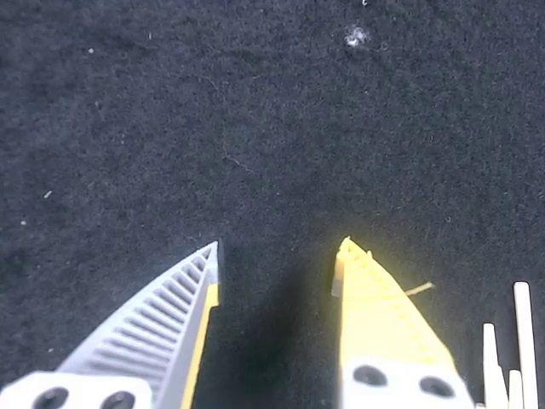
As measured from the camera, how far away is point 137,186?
134 mm

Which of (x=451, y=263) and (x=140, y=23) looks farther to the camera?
(x=451, y=263)

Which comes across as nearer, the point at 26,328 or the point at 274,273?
the point at 26,328

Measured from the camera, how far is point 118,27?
0.423 ft

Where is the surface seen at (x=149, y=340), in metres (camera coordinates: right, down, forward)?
(-0.027, 0.030, 0.086)

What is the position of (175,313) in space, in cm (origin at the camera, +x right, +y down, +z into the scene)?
(-2.4, 2.6, 9.5)

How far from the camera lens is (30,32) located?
0.121 m

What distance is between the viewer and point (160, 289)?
0.336ft

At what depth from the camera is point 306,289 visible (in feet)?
0.510

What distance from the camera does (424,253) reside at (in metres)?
0.172

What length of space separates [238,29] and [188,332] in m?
0.107

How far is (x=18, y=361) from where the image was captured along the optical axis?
0.408ft

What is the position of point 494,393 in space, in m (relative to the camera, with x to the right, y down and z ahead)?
(0.105, 0.088, 0.181)

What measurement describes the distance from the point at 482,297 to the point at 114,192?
0.553 ft

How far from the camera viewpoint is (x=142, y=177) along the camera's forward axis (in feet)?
0.440

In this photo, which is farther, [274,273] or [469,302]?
[469,302]

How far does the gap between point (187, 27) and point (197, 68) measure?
0.046 feet

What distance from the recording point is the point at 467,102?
0.574 ft

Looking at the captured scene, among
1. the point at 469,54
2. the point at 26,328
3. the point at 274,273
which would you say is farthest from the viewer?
the point at 469,54

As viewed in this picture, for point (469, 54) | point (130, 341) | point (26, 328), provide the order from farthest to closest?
point (469, 54)
point (26, 328)
point (130, 341)

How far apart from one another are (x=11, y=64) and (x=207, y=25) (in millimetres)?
64

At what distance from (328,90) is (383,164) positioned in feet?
0.127

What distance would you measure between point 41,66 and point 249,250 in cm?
9.3
